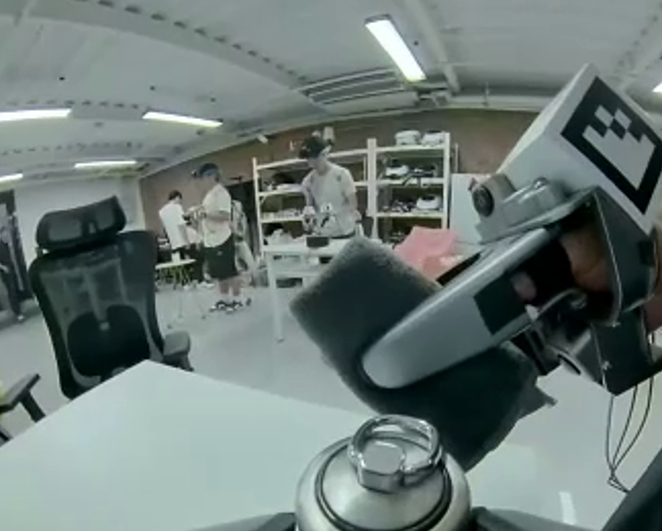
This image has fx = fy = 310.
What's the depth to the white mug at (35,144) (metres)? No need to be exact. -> No white mug in view, so I can't say.
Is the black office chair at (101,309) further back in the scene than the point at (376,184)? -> no
